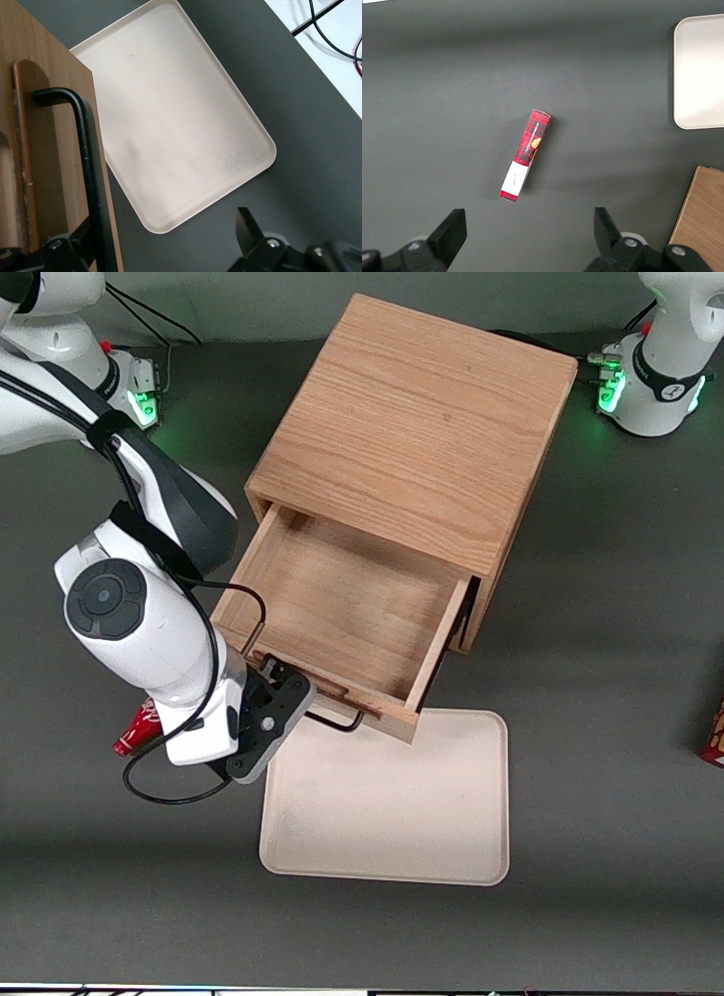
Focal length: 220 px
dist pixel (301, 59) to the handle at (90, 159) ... 16.8 inches
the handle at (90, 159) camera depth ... 4.7 inches
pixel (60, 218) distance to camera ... 5.6 inches
